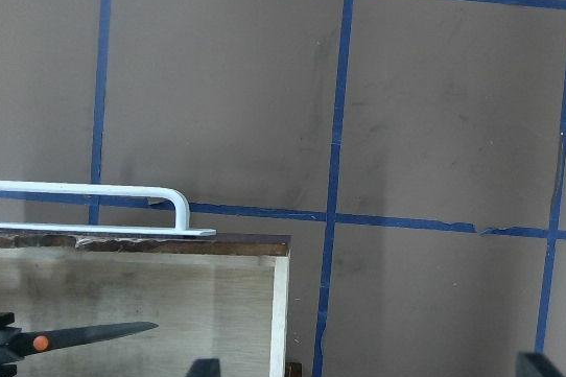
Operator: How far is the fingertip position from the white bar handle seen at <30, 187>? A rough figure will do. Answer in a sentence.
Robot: From the end effector fingertips to the white bar handle seen at <30, 187> it is 11 in.
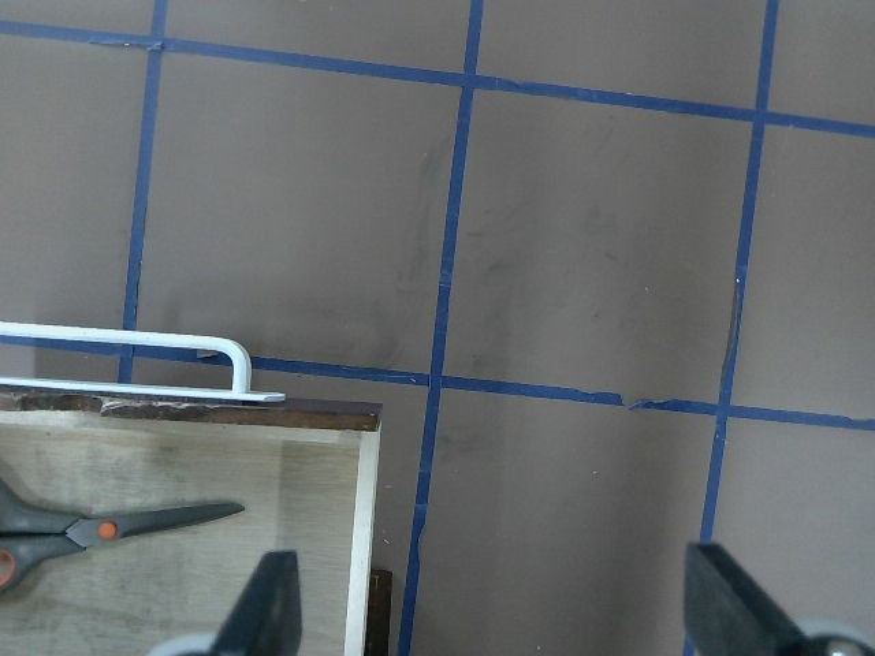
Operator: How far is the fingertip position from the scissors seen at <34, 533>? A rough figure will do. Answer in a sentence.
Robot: From the end effector fingertips to the scissors seen at <34, 533> it is 13 in.
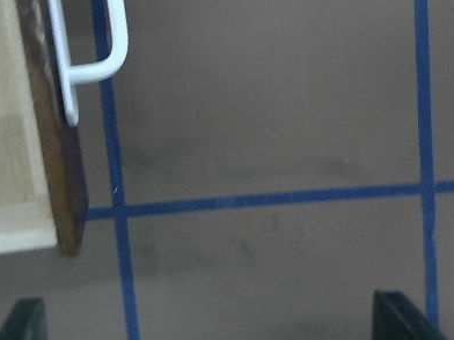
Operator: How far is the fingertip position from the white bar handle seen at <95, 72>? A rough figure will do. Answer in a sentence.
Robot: From the end effector fingertips to the white bar handle seen at <95, 72> it is 5 in.
